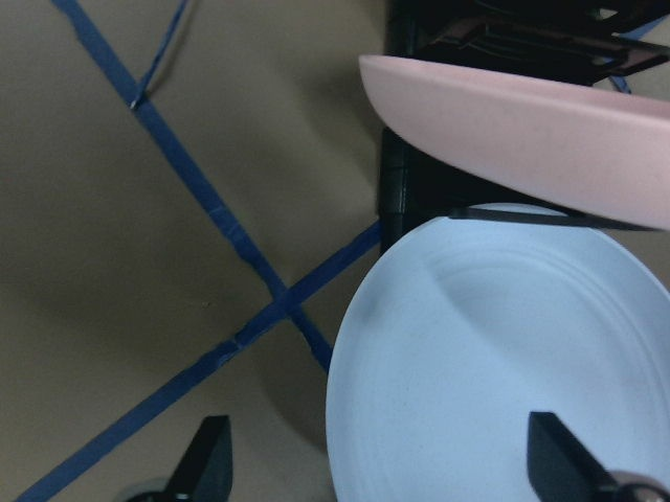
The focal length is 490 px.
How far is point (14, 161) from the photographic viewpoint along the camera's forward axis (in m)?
0.22

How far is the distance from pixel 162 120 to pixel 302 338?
0.13m

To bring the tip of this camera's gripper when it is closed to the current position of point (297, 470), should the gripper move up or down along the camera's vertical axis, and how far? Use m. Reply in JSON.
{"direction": "down", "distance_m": 0.056}

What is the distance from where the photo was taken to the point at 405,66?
14.0cm

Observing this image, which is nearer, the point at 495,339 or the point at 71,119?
the point at 71,119

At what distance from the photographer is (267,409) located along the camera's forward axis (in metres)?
0.25

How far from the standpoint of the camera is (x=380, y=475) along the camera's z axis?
22.4 centimetres

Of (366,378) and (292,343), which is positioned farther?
(292,343)

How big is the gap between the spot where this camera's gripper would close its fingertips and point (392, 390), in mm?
74

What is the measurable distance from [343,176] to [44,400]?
0.590ft

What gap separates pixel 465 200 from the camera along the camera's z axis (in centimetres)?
24.4

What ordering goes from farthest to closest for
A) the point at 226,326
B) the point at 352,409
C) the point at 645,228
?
1. the point at 226,326
2. the point at 352,409
3. the point at 645,228

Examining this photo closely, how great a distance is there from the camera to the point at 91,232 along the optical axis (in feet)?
0.75

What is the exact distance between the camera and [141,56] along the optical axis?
0.23 meters

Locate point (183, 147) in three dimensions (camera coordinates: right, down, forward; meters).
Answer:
(-0.076, -0.052, 0.239)

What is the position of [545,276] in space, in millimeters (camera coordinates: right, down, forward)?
(111, 13, 260)

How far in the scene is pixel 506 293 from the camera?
0.843 ft

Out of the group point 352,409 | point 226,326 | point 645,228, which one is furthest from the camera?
point 226,326

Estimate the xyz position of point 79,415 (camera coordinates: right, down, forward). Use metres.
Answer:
(-0.121, 0.077, 0.228)

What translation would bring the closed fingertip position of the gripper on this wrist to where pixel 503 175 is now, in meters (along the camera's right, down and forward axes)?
(0.032, -0.078, -0.030)

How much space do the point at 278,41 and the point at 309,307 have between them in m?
0.14

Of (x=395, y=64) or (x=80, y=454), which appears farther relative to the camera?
(x=80, y=454)

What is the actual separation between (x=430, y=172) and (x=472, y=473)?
6.04 inches

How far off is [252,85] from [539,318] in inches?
7.64

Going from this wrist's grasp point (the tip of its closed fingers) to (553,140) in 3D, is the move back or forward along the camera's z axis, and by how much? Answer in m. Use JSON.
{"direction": "back", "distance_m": 0.051}

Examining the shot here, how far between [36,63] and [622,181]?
0.24 m

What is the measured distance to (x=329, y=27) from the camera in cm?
25.5
